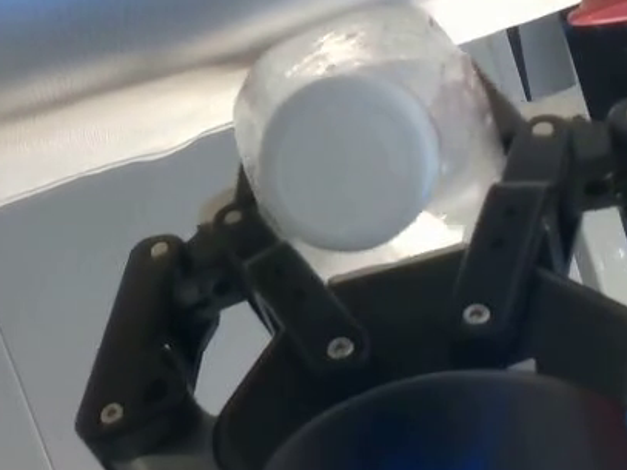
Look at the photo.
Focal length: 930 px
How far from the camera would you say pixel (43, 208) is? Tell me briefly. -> Around 45.0 inches.
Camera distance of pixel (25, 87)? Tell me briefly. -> Maybe 6.6 inches.
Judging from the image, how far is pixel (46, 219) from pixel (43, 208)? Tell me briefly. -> Estimated: 0.5 inches.
